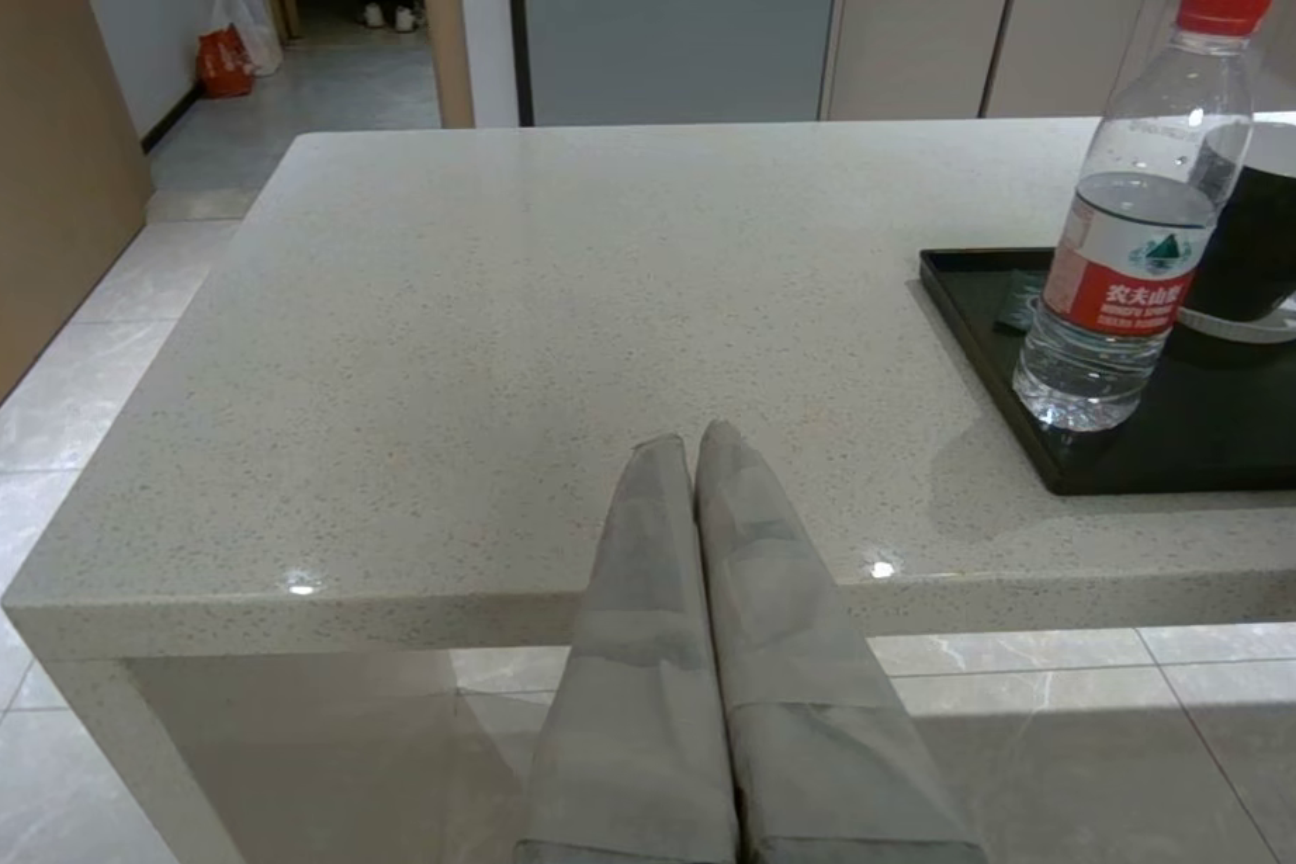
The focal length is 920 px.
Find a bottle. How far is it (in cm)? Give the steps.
Location: (1171, 138)
Edge pixels: (1080, 181), (1210, 233)
Span in pixels = sqrt((1210 - 1080)^2 + (233 - 181)^2) = 140 px
Physical span ≈ 6.3 cm
Depth = focal length * physical span / span in pixels = 920 * 6.3 / 140 = 41.4 cm
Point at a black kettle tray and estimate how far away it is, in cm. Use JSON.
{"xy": [1233, 426], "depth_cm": 51.2}
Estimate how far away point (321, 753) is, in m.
0.76
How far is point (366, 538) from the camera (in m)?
0.45
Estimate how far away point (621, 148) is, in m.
0.85
